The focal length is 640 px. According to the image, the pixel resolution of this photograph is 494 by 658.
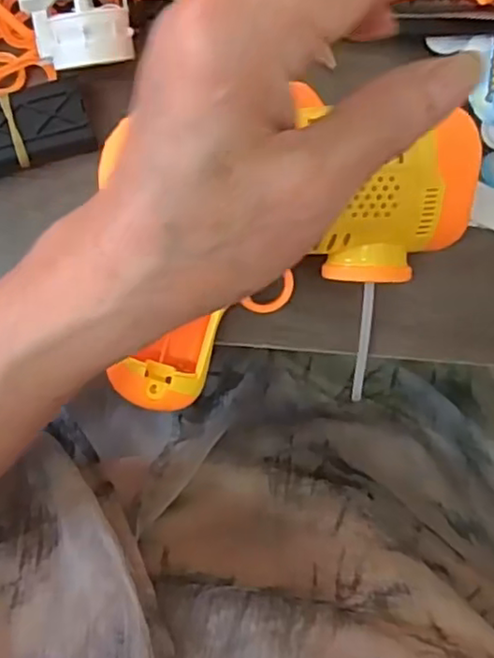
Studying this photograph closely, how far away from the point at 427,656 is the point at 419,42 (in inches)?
9.81

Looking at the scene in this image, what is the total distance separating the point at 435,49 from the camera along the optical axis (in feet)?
0.980

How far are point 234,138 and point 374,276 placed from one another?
141mm

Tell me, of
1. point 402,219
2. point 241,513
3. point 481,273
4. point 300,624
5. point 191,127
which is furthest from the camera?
point 481,273

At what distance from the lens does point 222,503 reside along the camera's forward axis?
283mm

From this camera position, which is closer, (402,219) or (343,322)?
(402,219)

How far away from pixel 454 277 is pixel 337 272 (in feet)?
0.216

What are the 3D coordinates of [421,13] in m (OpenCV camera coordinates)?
(0.077, -0.143, 0.300)

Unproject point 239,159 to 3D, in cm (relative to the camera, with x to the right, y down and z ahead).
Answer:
(-0.2, -3.9, 14.5)

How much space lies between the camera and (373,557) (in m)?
0.264

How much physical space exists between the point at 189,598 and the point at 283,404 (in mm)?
192

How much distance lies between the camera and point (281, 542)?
0.269m

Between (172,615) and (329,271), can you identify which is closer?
(172,615)

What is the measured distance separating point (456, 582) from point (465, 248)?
15.3 centimetres

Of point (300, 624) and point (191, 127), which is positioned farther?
point (300, 624)

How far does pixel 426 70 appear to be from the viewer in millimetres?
165

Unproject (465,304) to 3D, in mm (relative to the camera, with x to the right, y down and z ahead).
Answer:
(98, -12, 309)

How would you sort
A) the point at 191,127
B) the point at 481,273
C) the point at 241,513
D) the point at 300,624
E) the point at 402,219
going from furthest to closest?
the point at 481,273 > the point at 241,513 > the point at 402,219 > the point at 300,624 > the point at 191,127

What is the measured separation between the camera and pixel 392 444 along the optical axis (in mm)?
395

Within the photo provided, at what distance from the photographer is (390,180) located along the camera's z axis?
0.242m

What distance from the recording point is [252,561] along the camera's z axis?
258mm

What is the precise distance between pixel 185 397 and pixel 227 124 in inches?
5.74

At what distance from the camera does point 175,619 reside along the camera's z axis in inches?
8.08
